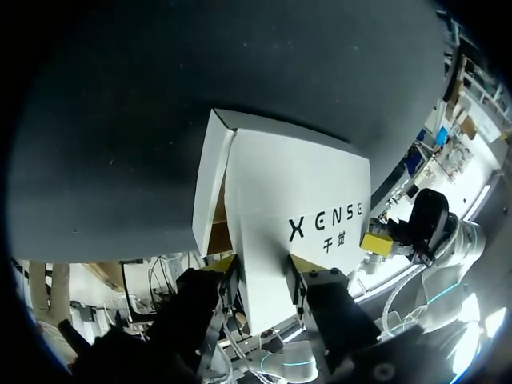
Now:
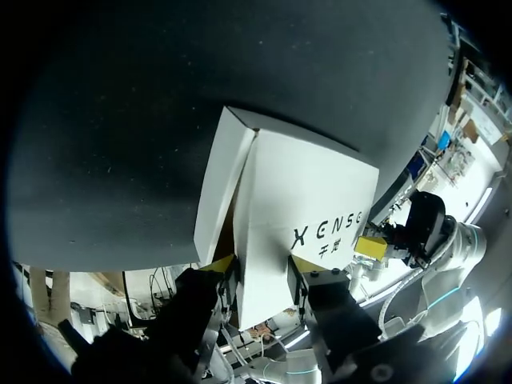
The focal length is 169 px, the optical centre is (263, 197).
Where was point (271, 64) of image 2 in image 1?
[256, 65]
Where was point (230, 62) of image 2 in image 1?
[218, 66]
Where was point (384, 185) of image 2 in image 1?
[379, 177]
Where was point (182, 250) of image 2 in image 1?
[180, 236]
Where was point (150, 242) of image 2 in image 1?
[150, 229]
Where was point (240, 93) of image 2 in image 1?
[228, 92]
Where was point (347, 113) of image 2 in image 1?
[333, 107]
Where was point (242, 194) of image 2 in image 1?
[229, 180]
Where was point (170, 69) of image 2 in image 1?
[167, 73]
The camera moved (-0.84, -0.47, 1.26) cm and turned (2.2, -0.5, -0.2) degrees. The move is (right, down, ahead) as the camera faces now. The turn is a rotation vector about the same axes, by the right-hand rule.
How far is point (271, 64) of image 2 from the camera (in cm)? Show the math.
Same point in image 1: (256, 65)
Lens distortion: too large to triangulate
Depth ≈ 7.8 cm
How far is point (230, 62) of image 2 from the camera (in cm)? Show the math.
Same point in image 1: (218, 66)
Lens distortion: too large to triangulate
Depth ≈ 6.8 cm
